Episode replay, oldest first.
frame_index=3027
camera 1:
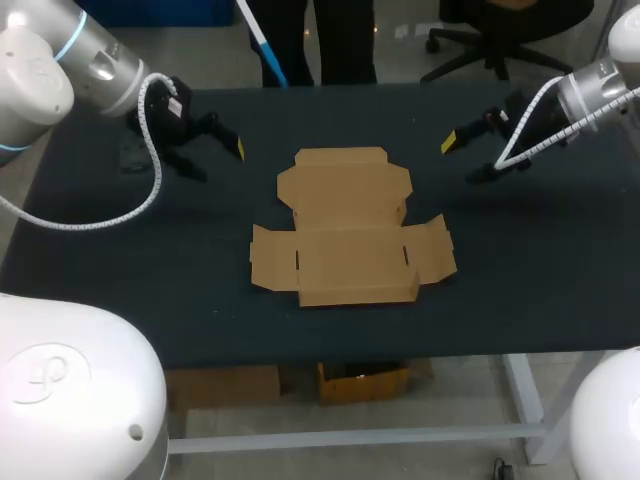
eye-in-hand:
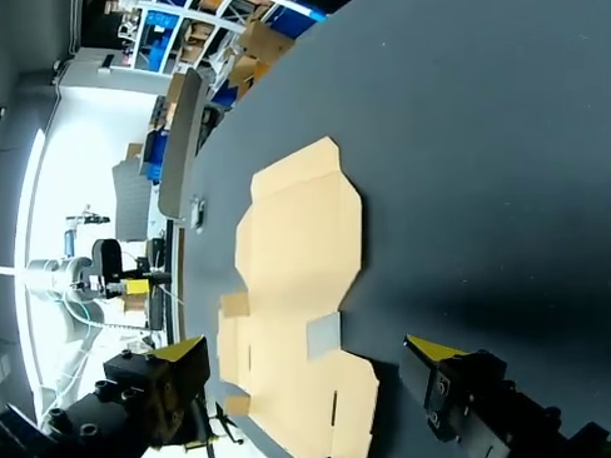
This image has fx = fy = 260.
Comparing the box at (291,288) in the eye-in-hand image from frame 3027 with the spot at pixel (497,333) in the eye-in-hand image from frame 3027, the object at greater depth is the box at (291,288) in the eye-in-hand image from frame 3027.
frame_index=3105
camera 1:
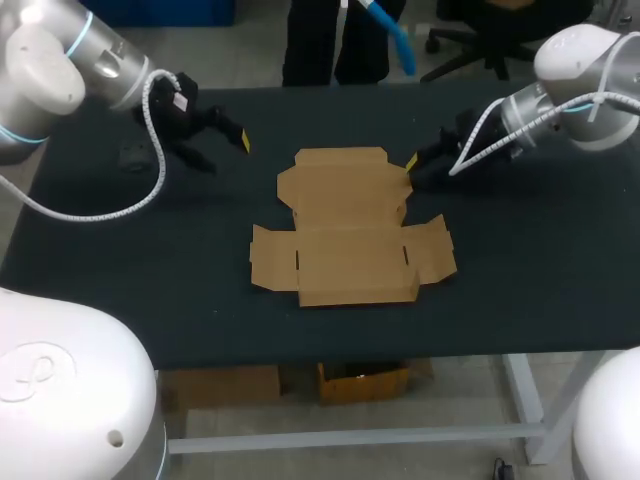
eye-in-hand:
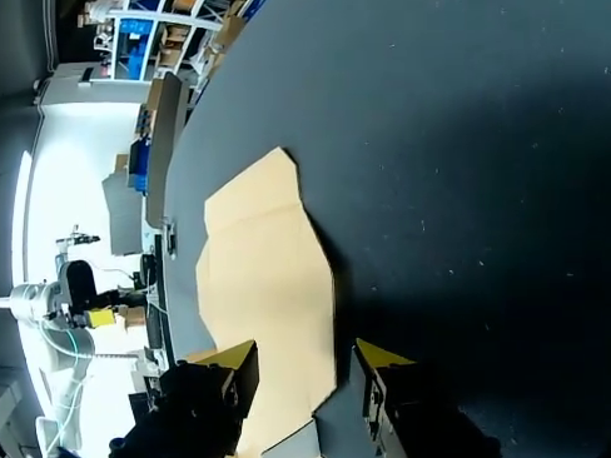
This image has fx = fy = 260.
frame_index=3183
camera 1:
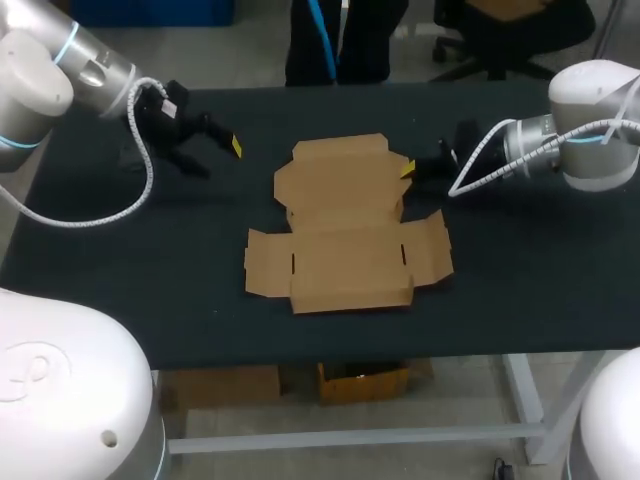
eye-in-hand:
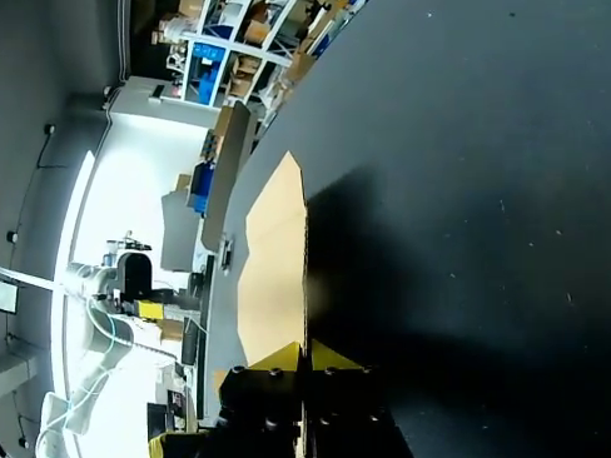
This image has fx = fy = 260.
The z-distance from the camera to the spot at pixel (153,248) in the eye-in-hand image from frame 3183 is 296.3 cm.
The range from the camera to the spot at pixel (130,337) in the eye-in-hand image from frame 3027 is 251.6 cm.
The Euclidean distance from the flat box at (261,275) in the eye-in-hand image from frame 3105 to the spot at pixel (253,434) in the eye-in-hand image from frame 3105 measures 19.3 cm.
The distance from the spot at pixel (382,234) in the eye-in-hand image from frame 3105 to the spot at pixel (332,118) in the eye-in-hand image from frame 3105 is 7.1 cm.
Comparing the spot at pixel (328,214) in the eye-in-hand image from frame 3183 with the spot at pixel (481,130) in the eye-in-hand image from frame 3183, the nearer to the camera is the spot at pixel (481,130) in the eye-in-hand image from frame 3183.
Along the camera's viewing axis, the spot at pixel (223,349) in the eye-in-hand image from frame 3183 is 49.4 cm out.
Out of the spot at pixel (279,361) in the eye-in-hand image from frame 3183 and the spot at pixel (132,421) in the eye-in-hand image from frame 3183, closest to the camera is the spot at pixel (279,361) in the eye-in-hand image from frame 3183.
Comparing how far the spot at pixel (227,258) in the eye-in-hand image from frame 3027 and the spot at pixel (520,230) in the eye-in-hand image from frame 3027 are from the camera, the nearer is the spot at pixel (520,230) in the eye-in-hand image from frame 3027.
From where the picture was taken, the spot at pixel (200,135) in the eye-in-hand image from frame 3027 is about 283.9 cm away.
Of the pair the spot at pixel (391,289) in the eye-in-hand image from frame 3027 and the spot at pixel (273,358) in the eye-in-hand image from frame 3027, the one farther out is the spot at pixel (273,358) in the eye-in-hand image from frame 3027.
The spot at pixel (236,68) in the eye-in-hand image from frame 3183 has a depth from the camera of 252.4 cm.
